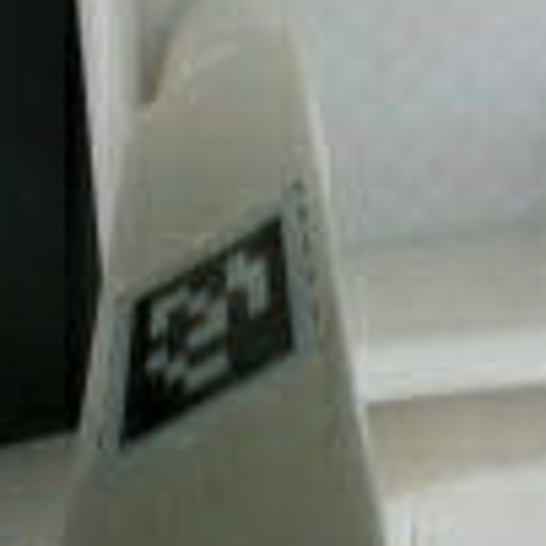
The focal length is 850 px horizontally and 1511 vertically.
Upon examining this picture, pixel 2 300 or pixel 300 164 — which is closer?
pixel 300 164

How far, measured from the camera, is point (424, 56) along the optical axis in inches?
6.93

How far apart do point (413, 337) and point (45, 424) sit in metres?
0.09

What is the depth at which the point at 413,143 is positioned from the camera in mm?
180

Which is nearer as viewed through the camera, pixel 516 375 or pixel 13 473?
pixel 516 375

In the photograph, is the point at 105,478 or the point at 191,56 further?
the point at 191,56

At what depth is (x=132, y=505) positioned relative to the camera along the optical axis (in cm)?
8.2

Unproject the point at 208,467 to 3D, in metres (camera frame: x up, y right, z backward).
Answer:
(-0.010, -0.006, -0.081)

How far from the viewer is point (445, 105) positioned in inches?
7.03

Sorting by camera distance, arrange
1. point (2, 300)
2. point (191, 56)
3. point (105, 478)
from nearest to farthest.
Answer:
1. point (105, 478)
2. point (191, 56)
3. point (2, 300)

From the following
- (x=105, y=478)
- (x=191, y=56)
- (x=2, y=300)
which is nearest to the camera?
(x=105, y=478)

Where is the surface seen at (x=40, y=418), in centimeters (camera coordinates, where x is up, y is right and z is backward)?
(-1.9, -5.3, -19.4)

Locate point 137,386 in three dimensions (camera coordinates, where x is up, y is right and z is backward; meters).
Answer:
(-0.007, -0.015, -0.093)

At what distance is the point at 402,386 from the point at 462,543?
0.077ft

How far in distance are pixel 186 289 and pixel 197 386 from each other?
1.4cm

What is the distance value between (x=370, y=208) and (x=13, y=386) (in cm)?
8.3

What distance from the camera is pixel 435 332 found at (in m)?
0.17

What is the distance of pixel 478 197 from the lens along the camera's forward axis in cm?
18.4

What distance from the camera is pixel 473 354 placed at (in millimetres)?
166

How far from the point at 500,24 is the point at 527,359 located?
0.04 meters

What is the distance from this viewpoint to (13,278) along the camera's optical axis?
0.19 m

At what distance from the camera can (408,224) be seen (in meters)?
0.18

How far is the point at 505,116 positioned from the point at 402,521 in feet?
0.17
